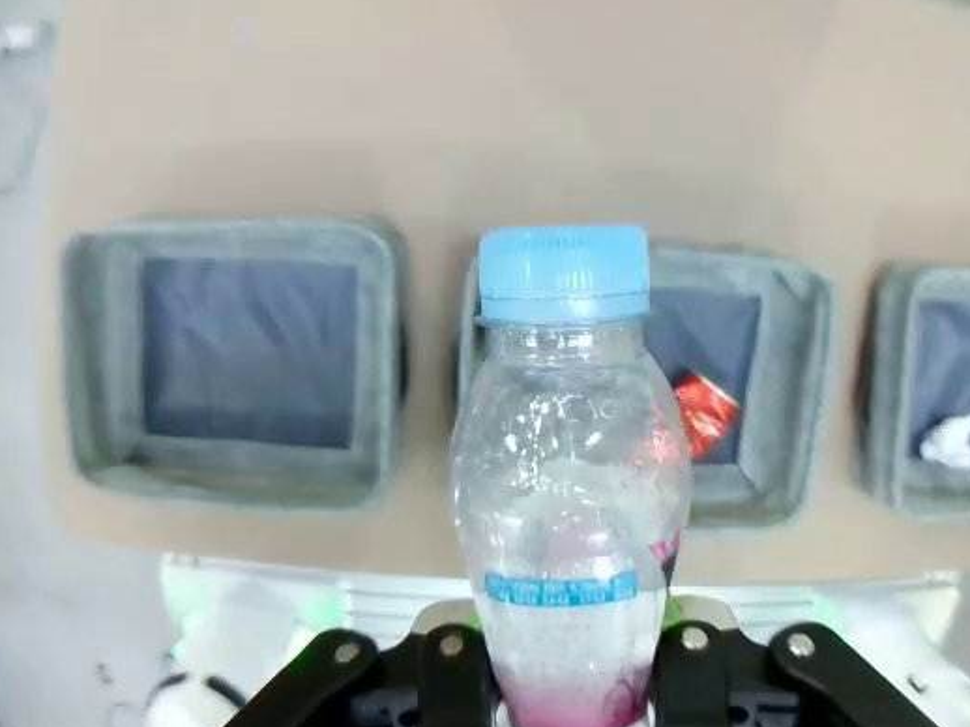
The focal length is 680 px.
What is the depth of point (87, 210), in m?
0.514
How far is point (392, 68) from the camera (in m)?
0.507
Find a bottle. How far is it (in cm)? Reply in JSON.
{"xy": [572, 491], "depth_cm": 10.0}
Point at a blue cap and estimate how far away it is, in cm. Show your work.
Pixel: (566, 272)
Edges: (562, 228), (564, 323)
Span in the image = sqrt((564 - 562)**2 + (323 - 228)**2) = 95 px
Actual span ~ 1.5 cm
Distance from the camera = focal length * actual span / span in the image = 680 * 1.5 / 95 = 10.7 cm
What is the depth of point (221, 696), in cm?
57.4
